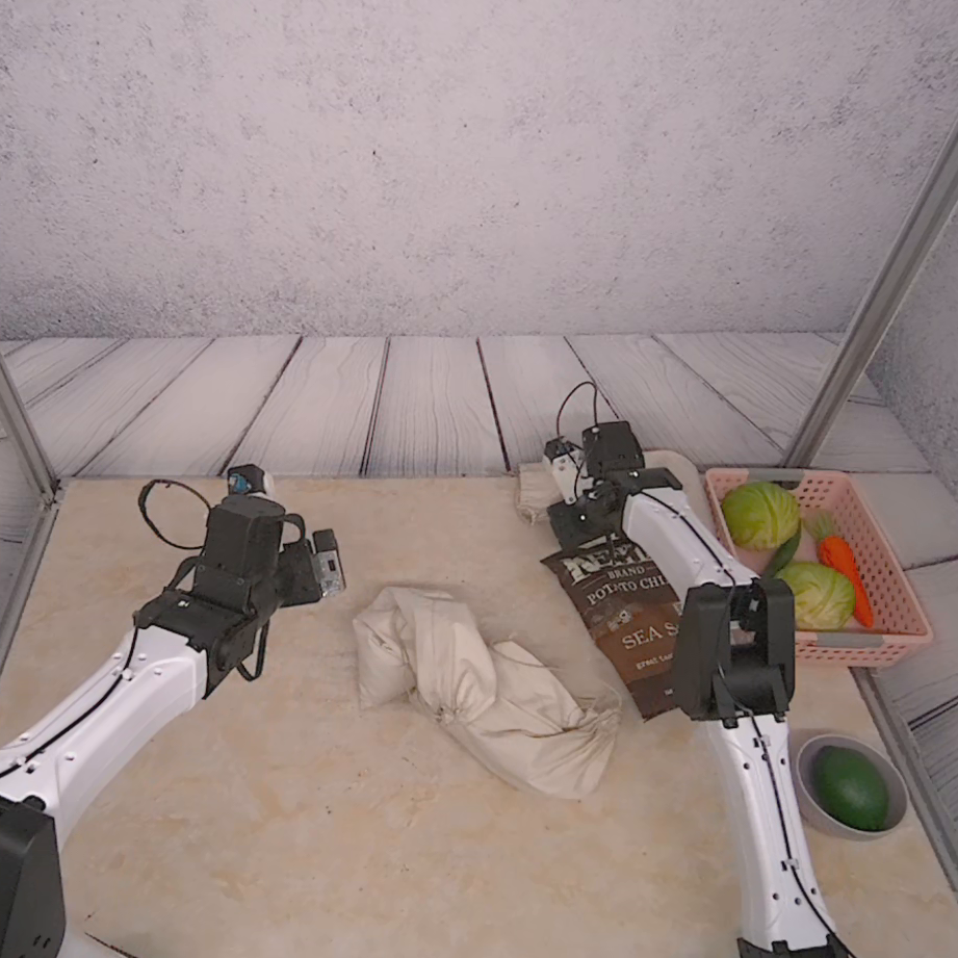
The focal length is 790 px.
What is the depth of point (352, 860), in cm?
86.5
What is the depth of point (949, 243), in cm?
92.8
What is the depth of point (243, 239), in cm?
98.1
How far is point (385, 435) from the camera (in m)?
1.216
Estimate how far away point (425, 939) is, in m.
0.812
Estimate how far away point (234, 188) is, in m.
0.932
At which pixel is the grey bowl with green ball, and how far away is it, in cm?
(853, 785), 84.8 cm
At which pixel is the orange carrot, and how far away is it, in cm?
(835, 551), 110.1 cm
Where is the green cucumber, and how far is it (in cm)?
(783, 553), 111.7 cm
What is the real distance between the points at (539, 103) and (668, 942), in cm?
90.3
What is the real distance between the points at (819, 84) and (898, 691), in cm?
72.9
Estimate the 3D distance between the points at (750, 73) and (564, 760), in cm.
76.6
